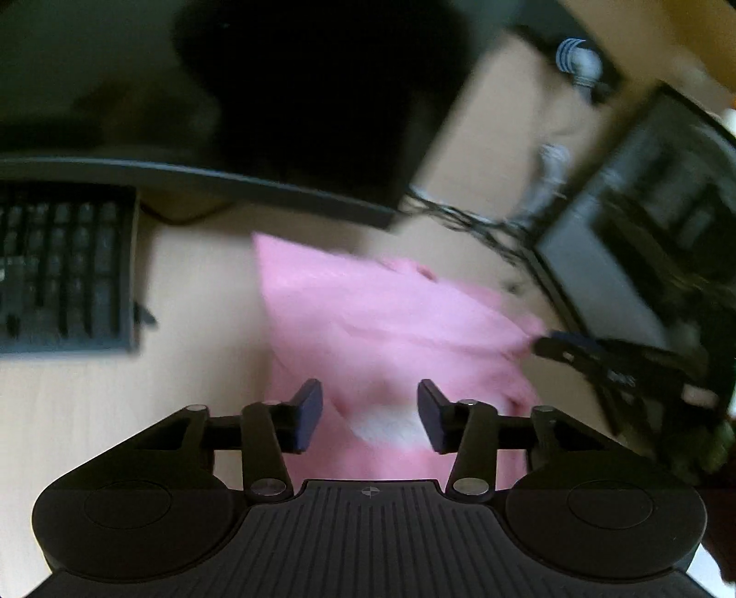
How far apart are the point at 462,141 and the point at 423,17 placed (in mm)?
317

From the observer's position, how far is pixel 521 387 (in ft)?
0.99

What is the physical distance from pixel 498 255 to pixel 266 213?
0.36m

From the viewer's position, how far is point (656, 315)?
34.3cm

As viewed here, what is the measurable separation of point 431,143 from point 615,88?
0.46m

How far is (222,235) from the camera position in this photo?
11.63 inches

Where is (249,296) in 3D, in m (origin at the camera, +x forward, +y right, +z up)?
(0.270, -0.099, 0.008)

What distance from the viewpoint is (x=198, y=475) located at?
0.198 ft

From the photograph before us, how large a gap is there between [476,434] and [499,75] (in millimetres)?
462

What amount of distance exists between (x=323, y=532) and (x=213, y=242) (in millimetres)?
288

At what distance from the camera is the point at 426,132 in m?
0.20

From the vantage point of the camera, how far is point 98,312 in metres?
0.17

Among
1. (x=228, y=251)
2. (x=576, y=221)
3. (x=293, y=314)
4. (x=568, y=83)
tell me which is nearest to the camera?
(x=293, y=314)

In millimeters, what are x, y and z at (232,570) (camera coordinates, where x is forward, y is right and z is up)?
(39, -22, -41)

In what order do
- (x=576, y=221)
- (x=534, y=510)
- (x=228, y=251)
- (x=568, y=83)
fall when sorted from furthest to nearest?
(x=576, y=221), (x=568, y=83), (x=228, y=251), (x=534, y=510)

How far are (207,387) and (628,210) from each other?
0.56 meters

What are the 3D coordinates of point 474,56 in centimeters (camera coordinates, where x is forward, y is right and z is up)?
(16.5, 6.5, 15.4)

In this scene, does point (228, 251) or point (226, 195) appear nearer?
point (226, 195)

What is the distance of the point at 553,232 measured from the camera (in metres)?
0.50

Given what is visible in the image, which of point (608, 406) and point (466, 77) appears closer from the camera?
point (466, 77)

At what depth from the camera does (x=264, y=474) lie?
0.214ft

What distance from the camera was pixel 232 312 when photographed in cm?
25.4

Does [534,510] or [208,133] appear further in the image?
[208,133]
